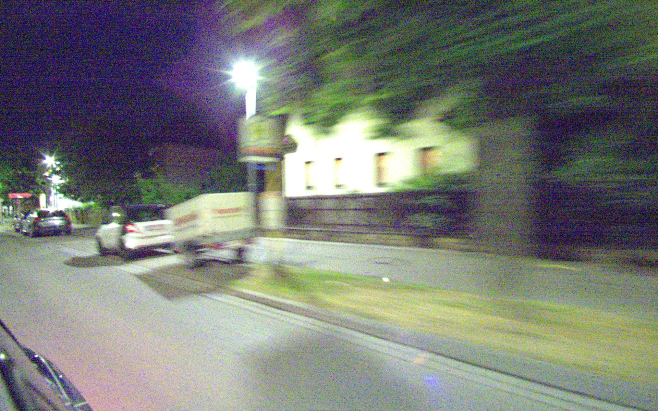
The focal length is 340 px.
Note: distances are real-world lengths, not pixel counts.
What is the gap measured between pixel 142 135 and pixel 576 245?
29.3 meters

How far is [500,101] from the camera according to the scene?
373cm

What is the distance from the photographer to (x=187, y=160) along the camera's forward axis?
31018mm

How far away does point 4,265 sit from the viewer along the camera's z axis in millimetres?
9326

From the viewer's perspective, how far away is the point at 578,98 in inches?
166

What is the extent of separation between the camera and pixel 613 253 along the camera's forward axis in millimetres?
6461

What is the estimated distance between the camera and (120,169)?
25.7 meters

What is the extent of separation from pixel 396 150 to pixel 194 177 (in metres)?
23.6

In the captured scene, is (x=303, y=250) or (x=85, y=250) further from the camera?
(x=85, y=250)

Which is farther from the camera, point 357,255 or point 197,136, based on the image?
point 197,136

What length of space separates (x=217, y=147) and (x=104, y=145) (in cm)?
1013

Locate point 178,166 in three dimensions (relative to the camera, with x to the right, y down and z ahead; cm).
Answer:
(-1295, -328, 3037)

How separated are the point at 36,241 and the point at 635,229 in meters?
22.5

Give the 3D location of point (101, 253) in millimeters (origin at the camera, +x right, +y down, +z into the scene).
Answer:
(-6882, 1482, 10562)

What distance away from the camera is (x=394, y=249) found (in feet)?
30.2

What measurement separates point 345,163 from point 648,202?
1001 centimetres

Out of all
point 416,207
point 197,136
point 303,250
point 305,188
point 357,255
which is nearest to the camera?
point 357,255

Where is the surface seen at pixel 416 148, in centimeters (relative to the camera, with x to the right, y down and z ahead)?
(340, -201, 1255)

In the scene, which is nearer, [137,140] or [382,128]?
[382,128]

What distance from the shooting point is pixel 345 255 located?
8570mm

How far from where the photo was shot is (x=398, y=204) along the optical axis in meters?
9.45

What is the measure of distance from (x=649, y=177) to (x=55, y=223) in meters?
24.0

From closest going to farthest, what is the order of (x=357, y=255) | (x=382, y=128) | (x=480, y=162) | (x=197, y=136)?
(x=382, y=128) → (x=357, y=255) → (x=480, y=162) → (x=197, y=136)
